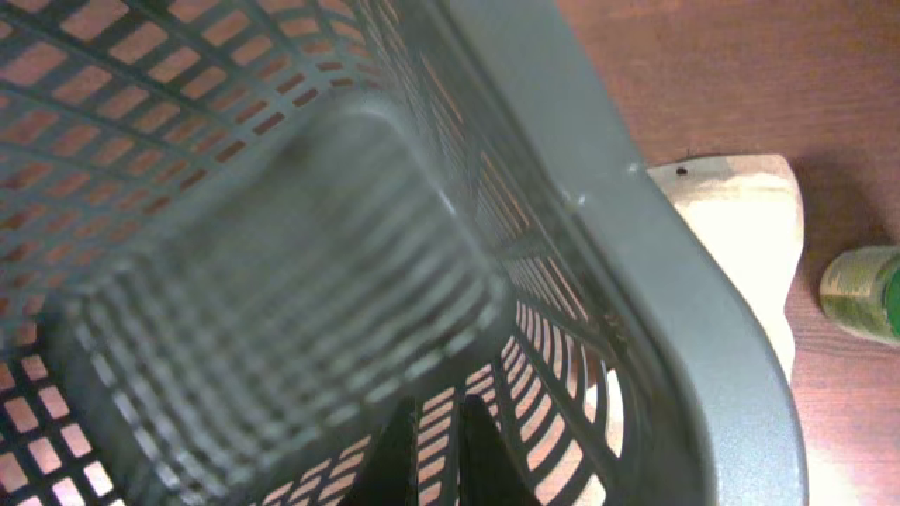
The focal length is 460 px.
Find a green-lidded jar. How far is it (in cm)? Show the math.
Pixel: (861, 280)
Edge pixels: (859, 249), (859, 336)
Span in the image = 336 − 249 = 87 px
Actual span ≈ 6.0 cm
Distance from the camera = focal length × actual span ÷ span in the image = 460 × 6.0 ÷ 87 = 31.7 cm
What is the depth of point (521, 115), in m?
0.09
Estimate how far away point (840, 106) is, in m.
0.33
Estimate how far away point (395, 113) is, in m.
0.34
